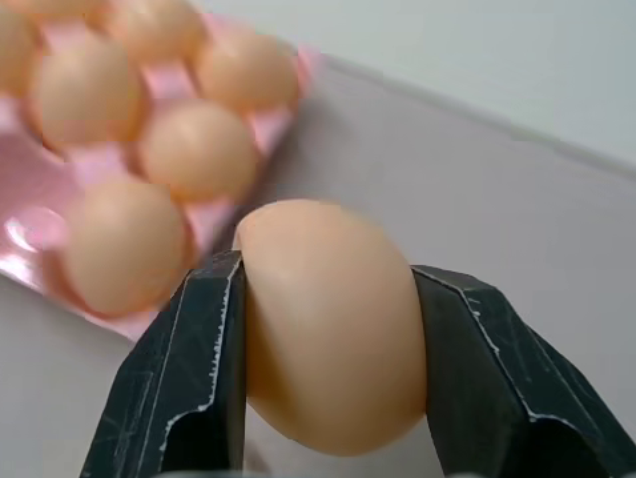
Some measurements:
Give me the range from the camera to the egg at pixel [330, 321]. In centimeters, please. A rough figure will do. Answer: 8 cm
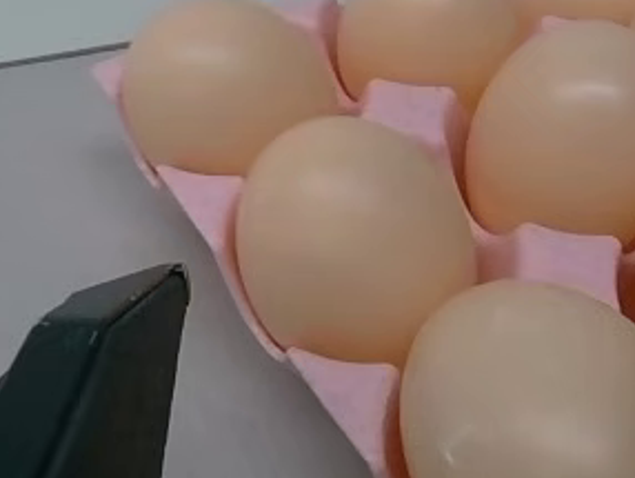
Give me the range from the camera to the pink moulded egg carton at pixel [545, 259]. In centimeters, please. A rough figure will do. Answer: 14 cm
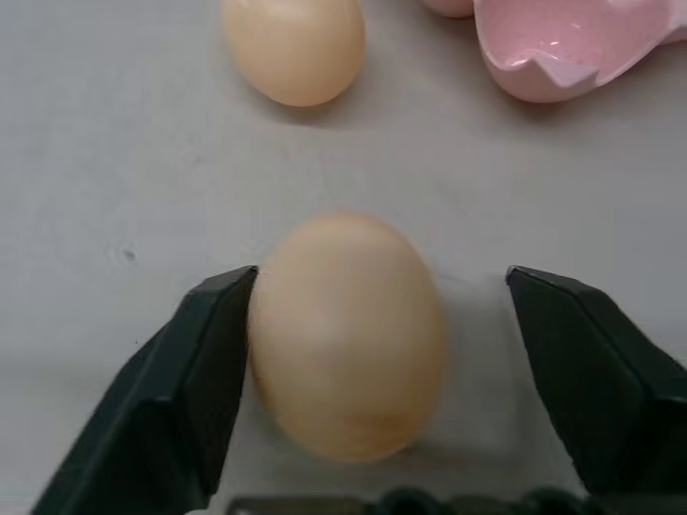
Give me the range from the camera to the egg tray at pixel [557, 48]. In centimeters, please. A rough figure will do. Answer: 12 cm
